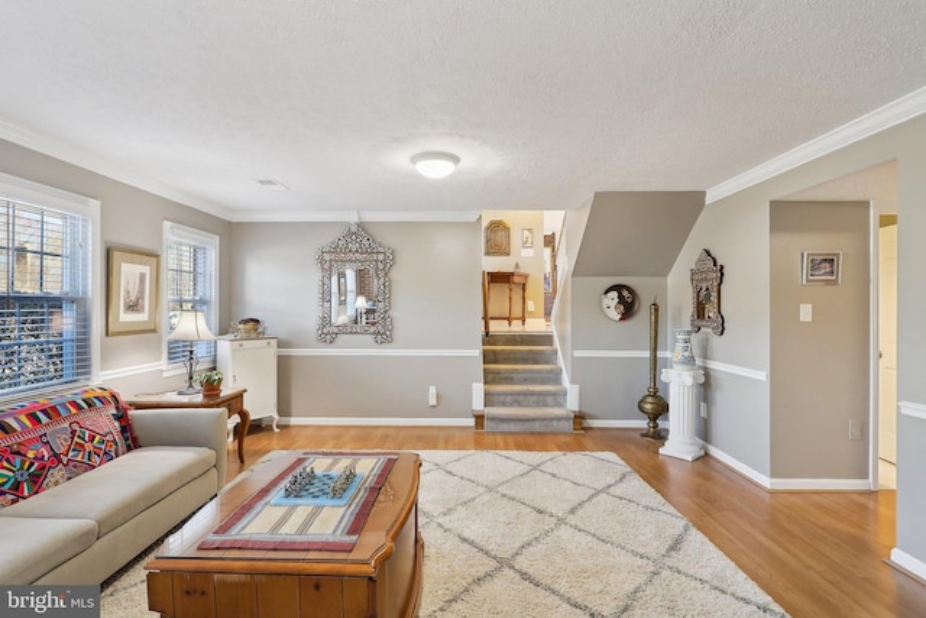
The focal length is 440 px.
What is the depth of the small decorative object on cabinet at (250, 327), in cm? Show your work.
Edges: (232, 328), (265, 328)
True size ~ 34.1 cm
Size in pixels = 265 - 232 = 33 px
Distance = focal length * true size / size in pixels = 440 * 34.1 / 33 = 454.7 cm
